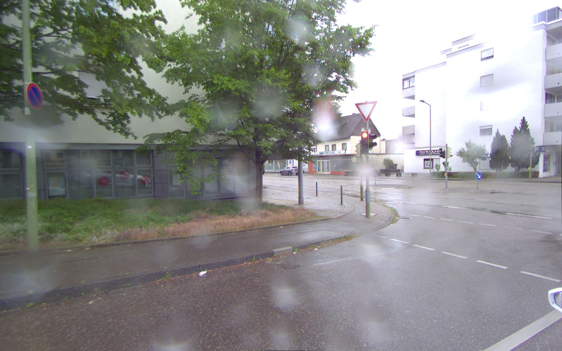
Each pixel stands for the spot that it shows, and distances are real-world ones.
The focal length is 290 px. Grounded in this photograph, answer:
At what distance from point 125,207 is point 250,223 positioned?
4011 mm

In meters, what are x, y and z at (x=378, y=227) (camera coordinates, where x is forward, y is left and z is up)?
(8.79, -2.90, -1.46)

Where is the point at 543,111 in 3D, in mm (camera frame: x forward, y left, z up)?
(29164, -26297, 6413)

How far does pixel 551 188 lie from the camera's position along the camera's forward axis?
18.6 m

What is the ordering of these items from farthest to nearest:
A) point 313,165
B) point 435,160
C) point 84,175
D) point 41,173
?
point 313,165, point 435,160, point 84,175, point 41,173

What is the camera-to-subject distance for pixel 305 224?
8354 millimetres

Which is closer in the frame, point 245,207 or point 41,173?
point 245,207

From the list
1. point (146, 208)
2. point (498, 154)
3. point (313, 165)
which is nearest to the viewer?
point (146, 208)

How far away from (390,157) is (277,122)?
154 feet

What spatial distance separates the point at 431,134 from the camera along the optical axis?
134 ft

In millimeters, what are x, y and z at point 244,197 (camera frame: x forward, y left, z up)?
(13496, 1789, -888)

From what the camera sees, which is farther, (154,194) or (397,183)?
(397,183)

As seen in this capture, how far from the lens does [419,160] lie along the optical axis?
3975cm

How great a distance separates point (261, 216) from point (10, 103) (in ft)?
19.5

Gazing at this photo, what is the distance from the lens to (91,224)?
5992mm

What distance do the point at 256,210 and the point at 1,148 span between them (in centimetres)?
835

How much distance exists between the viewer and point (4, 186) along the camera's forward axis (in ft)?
30.2

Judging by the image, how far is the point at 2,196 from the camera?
8.06m

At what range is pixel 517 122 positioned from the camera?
30.4 metres

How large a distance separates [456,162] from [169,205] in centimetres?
3683

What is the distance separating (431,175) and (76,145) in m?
32.5

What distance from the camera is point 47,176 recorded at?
379 inches

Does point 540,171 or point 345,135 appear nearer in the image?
point 540,171
